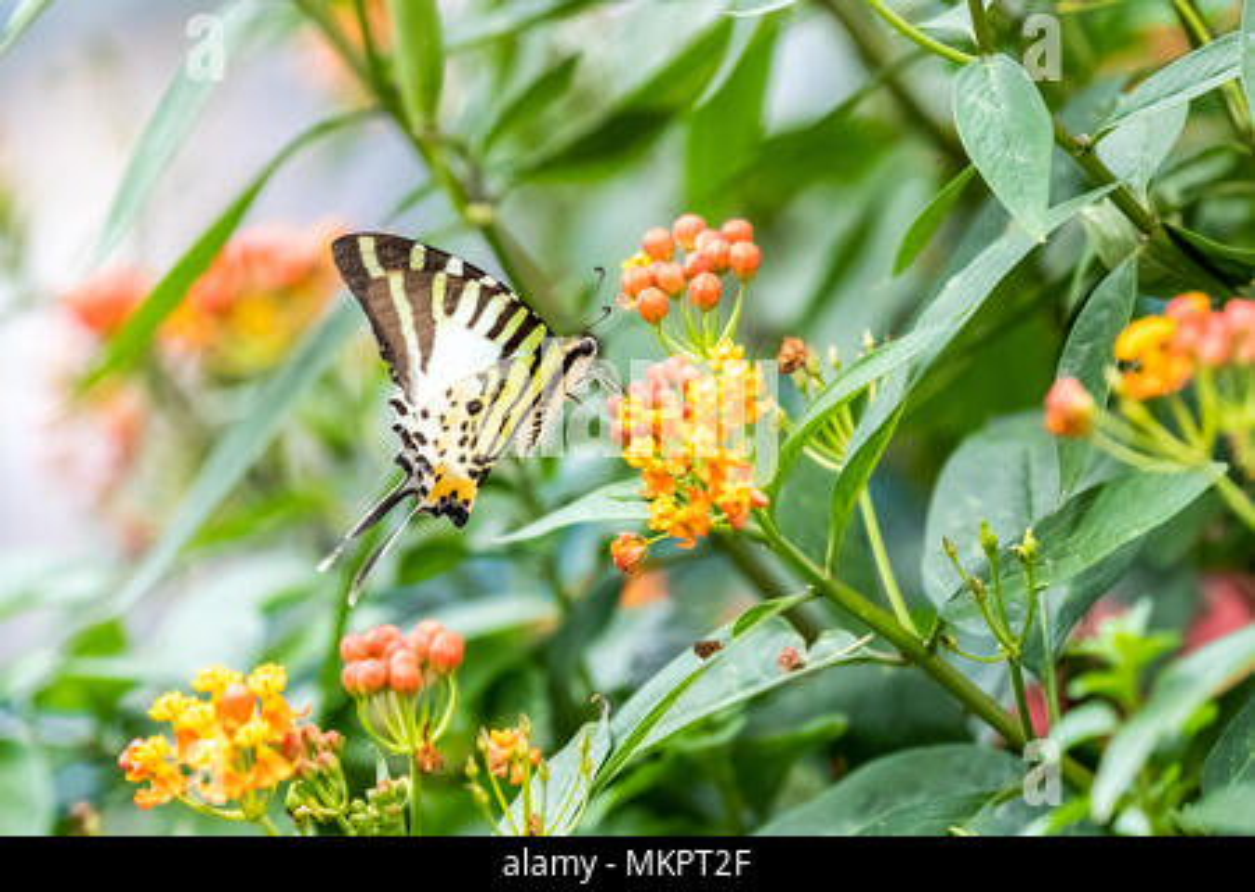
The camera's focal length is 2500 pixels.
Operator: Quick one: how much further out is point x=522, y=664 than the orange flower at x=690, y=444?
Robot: ~14.5 centimeters
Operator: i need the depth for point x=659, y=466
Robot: ~29.0 centimeters
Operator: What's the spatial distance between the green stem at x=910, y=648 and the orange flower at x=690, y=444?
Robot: ~4.1 centimeters
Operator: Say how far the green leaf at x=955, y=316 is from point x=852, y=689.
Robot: ~11.5 centimeters
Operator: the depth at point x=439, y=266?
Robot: ~34.5 centimeters
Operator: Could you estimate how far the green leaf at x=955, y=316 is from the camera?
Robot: ~29.3 centimeters
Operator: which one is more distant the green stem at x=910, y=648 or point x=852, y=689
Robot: point x=852, y=689
